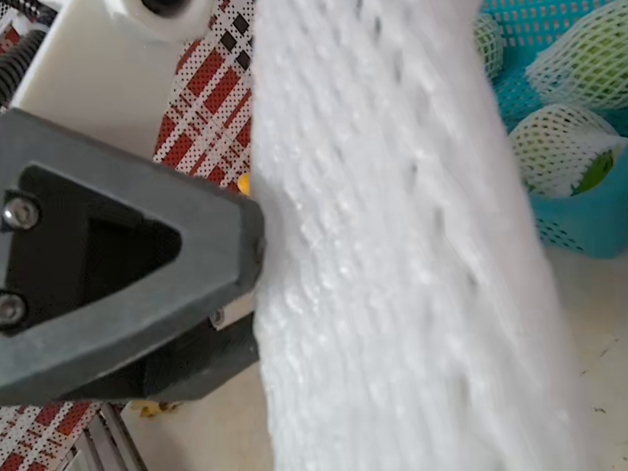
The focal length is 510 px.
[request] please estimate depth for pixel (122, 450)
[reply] Pixel (122, 450) sits about 24.8in away.
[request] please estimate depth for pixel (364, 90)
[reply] Pixel (364, 90) sits about 3.2in away.
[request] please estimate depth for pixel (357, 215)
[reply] Pixel (357, 215) sits about 3.0in away.
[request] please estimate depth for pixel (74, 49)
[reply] Pixel (74, 49) sits about 5.2in away.
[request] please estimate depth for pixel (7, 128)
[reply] Pixel (7, 128) sits about 4.6in away.
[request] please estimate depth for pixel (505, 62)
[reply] Pixel (505, 62) sits about 23.4in away.
